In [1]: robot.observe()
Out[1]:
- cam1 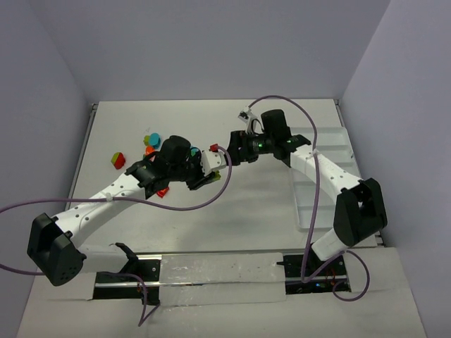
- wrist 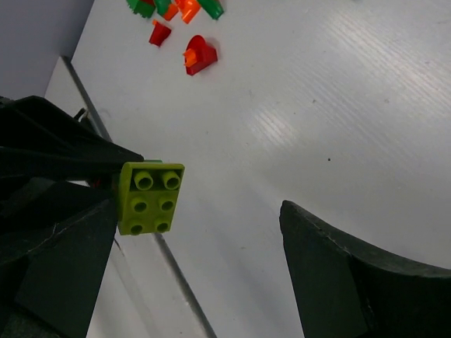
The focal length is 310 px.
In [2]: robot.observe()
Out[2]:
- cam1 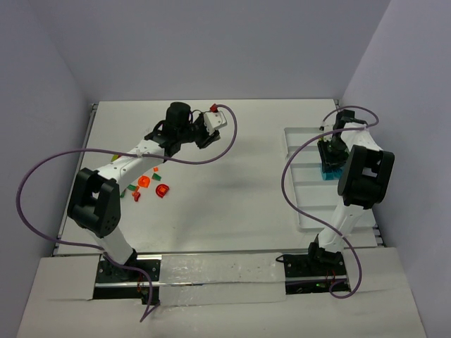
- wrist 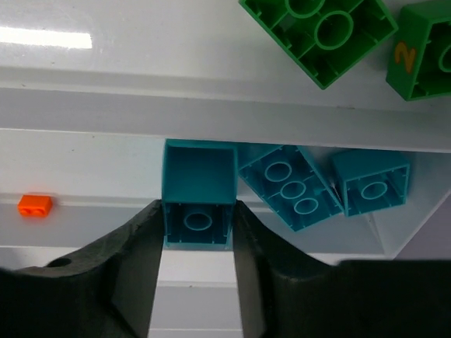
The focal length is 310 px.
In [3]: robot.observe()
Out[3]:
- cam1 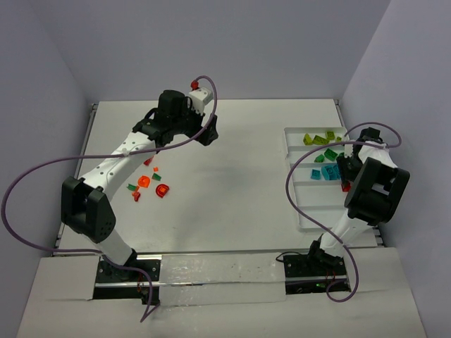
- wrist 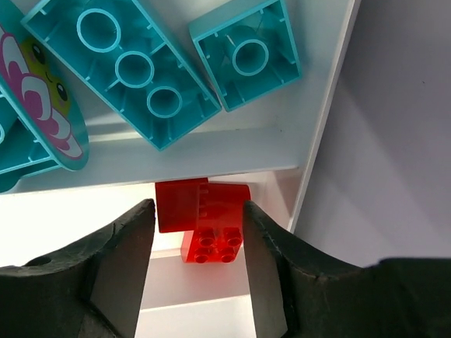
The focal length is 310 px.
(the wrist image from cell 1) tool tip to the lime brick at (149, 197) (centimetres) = 3.6
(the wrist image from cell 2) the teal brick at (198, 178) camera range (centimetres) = 13.4
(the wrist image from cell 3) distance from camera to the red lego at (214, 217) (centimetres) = 16.7
